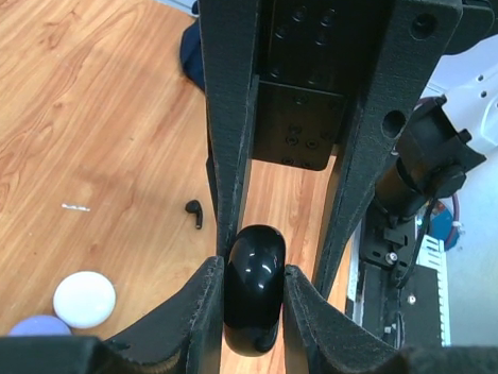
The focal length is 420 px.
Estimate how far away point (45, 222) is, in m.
0.389
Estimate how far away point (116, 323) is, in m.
0.362
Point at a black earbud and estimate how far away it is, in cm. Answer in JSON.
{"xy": [195, 213], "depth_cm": 44.3}
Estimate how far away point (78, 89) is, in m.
0.483
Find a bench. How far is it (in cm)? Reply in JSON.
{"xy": [15, 118], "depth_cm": 43.7}
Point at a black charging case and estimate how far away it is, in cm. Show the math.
Pixel: (255, 289)
Edge pixels: (251, 355), (256, 226)
Size in pixels = √((256 - 251)² + (355 - 226)²) = 129 px
Physical size ≈ 4.5 cm
Distance from the camera = focal length · physical size / size in pixels = 420 · 4.5 / 129 = 14.7 cm
